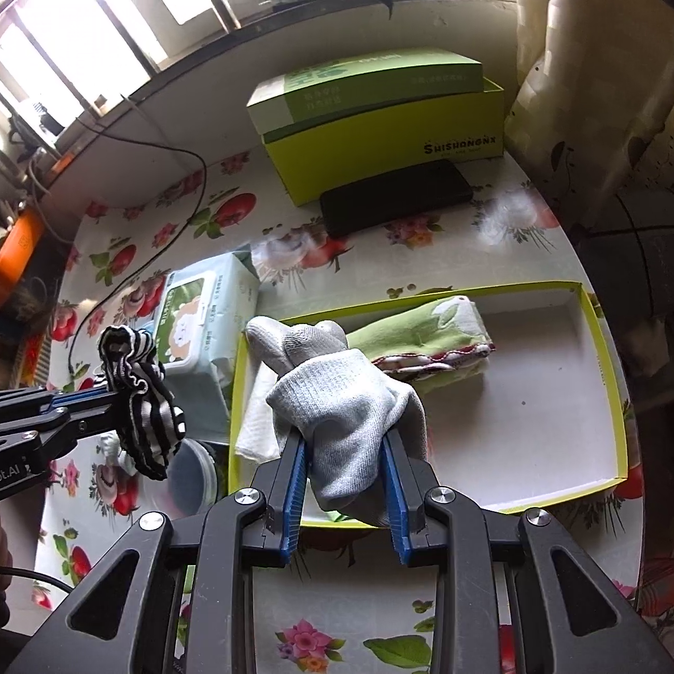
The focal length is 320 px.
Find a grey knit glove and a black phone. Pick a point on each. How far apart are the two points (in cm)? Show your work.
Grey knit glove: at (342, 403), depth ~ 10.7 cm
Black phone: at (420, 188), depth ~ 30.2 cm
Offset in the image plane ~ 21.0 cm
Depth offset = 30.2 - 10.7 = 19.5 cm
Total distance = sqrt(offset in the image plane**2 + depth offset**2) = sqrt(21.0**2 + 19.5**2) = 28.7 cm
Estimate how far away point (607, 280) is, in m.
0.375
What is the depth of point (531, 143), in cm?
27.3
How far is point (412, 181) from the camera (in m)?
0.309
